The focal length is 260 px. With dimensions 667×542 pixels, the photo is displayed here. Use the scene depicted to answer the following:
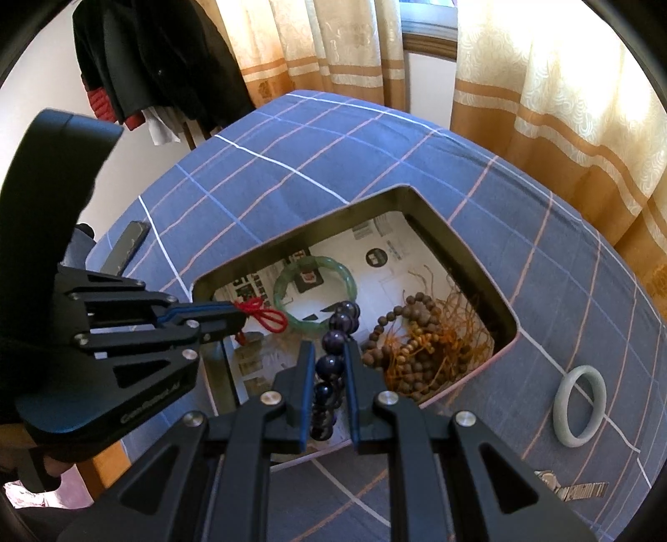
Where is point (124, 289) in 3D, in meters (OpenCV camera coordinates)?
(-0.121, 0.003, 0.117)

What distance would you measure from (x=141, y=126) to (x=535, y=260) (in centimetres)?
142.1

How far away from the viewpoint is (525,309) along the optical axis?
170 mm

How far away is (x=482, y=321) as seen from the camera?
0.165 m

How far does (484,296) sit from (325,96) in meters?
0.456

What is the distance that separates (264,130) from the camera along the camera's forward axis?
360 millimetres

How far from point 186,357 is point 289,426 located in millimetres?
55

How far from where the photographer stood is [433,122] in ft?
2.100

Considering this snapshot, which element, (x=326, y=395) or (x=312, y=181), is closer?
(x=326, y=395)

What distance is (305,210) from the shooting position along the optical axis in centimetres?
25.4

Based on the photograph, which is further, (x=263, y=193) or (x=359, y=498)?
(x=263, y=193)

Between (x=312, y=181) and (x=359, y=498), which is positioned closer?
(x=359, y=498)

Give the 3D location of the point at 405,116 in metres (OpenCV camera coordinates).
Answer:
(0.119, -0.251, 0.309)

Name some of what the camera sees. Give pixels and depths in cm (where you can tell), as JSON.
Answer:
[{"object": "dark beads", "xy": [334, 334]}, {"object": "box", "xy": [460, 260], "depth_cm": 16.9}]

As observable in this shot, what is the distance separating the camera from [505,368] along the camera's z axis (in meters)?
0.155

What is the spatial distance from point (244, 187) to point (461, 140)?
11.59 inches

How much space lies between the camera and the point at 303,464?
15.1cm

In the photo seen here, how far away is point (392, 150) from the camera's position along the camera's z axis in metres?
0.278
